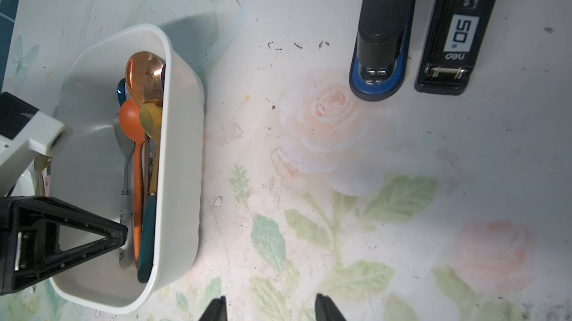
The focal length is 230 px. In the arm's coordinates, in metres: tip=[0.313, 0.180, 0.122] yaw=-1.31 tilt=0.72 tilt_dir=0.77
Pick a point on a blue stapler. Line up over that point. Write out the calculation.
Blue stapler: pixel (382, 36)
Spot straight below the gripper: (315, 257)
Error right in the picture ~ 0.055 m
Error up in the picture ~ 0.134 m
Picture right, in the arm's axes = (cos(yaw), sin(yaw)) = (cos(-1.31), sin(-1.31)) = (0.258, -0.966)
Picture up, in the arm's axes = (-sin(yaw), cos(yaw)) = (0.966, 0.258)
Move = error right * picture right + error up * picture up = 0.055 * (0.258, -0.966) + 0.134 * (0.966, 0.258) = (0.144, -0.019) m
New position = tip + move = (0.313, 0.180) + (0.144, -0.019) = (0.457, 0.161) m
Distance to move = sqrt(0.144**2 + (-0.019)**2) = 0.145 m
Already lined up (within 0.02 m)? 0.145 >= 0.02, so no
